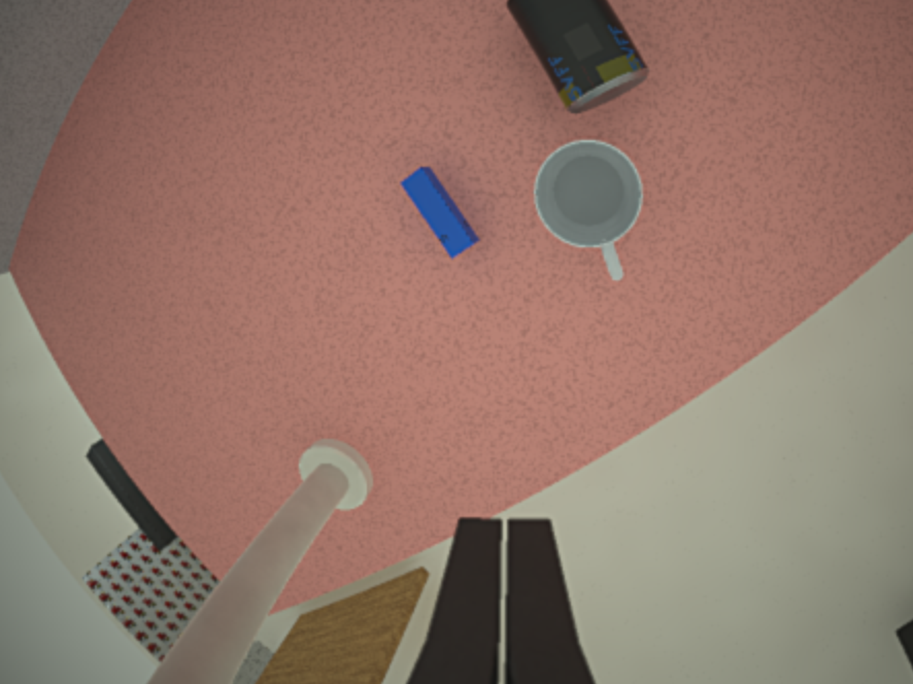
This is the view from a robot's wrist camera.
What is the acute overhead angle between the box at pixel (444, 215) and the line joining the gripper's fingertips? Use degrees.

55 degrees

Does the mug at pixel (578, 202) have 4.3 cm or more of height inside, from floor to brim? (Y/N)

Y

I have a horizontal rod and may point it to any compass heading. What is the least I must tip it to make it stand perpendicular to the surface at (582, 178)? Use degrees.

90 degrees

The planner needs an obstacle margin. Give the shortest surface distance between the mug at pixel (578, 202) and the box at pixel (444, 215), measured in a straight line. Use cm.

7.3 cm

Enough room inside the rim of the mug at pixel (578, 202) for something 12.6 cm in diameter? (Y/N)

N

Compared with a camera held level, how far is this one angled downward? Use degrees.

66 degrees

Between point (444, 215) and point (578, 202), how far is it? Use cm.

11.5 cm

